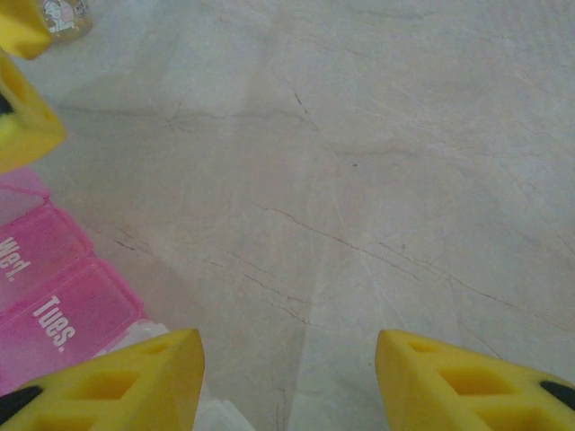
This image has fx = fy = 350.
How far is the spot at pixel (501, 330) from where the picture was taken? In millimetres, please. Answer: 126 mm
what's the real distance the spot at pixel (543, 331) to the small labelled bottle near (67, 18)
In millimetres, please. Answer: 277 mm
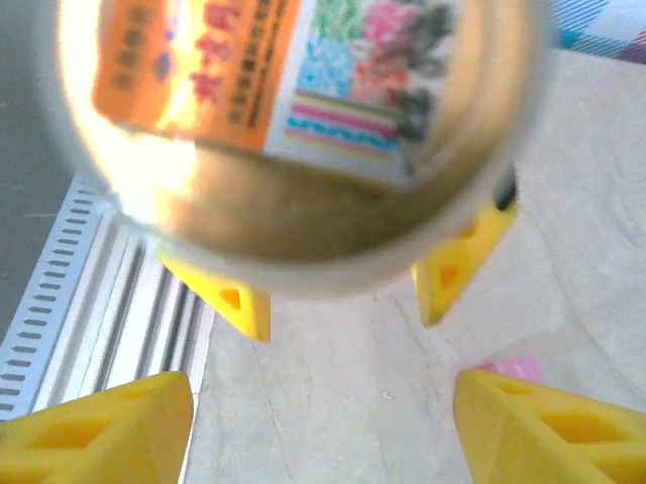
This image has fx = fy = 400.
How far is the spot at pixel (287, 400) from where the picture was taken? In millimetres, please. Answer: 338 mm
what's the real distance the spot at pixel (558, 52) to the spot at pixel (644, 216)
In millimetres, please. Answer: 280 mm
